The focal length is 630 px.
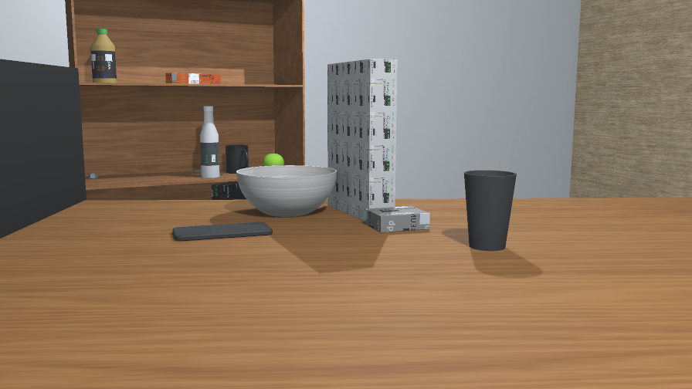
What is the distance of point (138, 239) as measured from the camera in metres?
0.98

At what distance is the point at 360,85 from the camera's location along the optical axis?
3.648ft

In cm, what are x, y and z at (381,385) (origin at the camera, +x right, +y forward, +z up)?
(2.8, 48.9, -14.9)

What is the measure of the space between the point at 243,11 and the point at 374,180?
4.444 feet

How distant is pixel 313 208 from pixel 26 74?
549 millimetres

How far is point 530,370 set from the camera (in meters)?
0.52

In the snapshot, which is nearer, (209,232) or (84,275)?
(84,275)

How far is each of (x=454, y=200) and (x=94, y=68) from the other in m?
1.19

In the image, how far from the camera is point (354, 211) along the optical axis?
116.7cm

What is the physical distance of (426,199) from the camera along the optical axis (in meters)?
1.37

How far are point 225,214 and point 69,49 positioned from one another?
1.11m

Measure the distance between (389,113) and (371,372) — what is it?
0.65m

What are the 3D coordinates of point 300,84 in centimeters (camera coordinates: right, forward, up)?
(-15.4, 209.7, 36.8)

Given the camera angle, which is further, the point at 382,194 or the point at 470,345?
the point at 382,194

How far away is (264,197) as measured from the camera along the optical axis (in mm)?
1127

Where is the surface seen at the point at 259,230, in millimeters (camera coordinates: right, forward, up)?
(-140, 1013, -58)

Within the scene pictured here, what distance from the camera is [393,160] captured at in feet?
3.65

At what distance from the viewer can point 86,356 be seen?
0.54 metres

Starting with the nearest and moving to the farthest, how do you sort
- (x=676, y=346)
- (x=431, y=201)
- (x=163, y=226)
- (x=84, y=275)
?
(x=676, y=346), (x=84, y=275), (x=163, y=226), (x=431, y=201)

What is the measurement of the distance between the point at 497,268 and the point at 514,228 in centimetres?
27.1

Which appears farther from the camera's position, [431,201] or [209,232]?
[431,201]

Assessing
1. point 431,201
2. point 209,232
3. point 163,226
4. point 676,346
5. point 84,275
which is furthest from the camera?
point 431,201

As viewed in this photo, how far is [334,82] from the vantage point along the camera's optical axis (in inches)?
48.12
